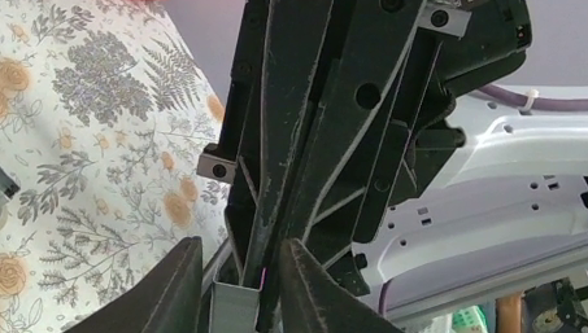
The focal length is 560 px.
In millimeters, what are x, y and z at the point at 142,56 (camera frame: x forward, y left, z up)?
(628, 175, 126)

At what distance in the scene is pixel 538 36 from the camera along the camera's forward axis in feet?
2.314

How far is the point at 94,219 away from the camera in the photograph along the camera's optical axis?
44.7cm

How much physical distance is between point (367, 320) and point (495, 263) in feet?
2.316

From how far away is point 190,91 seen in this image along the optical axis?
2.288ft

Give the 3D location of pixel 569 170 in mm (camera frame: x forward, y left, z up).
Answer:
(399, -188, -3)

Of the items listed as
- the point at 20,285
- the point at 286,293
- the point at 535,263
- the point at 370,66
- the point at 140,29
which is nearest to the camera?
the point at 286,293

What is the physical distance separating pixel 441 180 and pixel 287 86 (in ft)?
0.682

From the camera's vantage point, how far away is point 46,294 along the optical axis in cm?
37.2

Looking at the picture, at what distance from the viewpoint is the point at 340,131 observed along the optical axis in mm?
177

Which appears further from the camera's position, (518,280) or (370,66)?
(518,280)

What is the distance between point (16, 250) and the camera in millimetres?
366

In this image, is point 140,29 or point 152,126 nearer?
point 152,126

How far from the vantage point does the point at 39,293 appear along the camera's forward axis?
369 millimetres

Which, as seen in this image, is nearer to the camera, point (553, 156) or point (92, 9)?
point (553, 156)

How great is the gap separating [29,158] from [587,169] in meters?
0.405

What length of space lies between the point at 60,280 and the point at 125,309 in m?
0.336

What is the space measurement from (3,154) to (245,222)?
0.882ft

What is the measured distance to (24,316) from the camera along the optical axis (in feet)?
1.148

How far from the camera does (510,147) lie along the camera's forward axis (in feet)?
1.199

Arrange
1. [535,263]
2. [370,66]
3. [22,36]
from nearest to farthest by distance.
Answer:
[370,66] → [22,36] → [535,263]

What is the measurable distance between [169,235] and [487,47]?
0.354 m

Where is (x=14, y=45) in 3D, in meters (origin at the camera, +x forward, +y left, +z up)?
(0.450, 0.234, 0.101)
